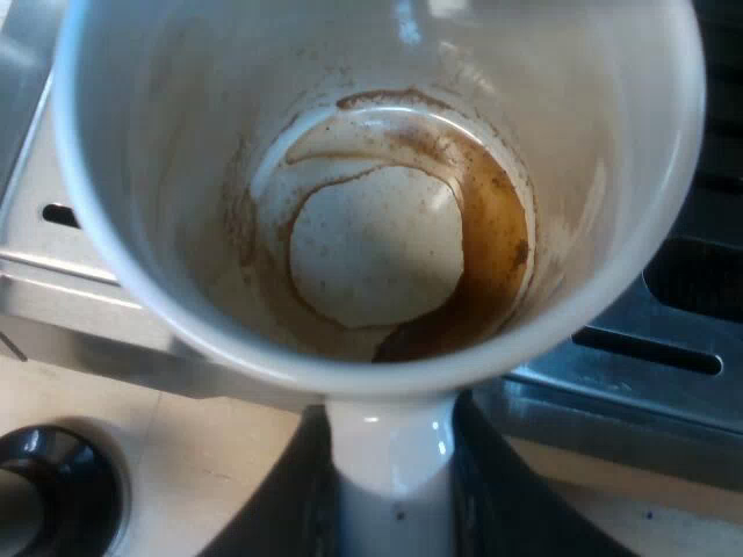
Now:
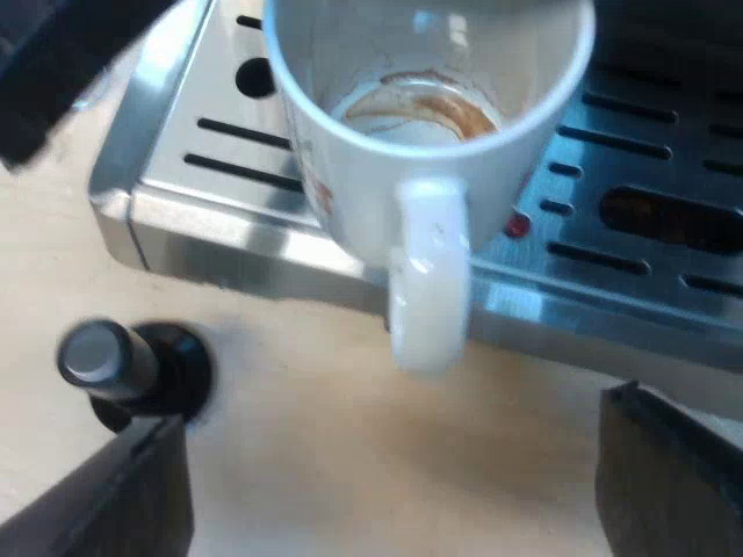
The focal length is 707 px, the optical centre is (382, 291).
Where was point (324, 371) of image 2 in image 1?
hidden
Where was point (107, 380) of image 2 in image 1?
out of view
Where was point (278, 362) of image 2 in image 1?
[210, 473]
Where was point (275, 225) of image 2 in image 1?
hidden
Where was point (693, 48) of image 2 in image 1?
out of view
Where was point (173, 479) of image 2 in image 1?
on the gripper
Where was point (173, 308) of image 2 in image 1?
[69, 401]
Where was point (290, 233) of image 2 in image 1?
hidden
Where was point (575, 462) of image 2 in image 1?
out of view
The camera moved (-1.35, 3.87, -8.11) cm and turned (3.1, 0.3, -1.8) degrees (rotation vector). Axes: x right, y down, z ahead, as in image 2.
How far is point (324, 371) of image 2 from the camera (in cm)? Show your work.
Same point in image 1: hidden, so can't triangulate
Depth by eye ~ 30.6 cm
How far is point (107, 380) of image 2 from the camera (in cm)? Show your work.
Same point in image 1: out of view, so can't triangulate
Depth by eye ~ 23.5 cm
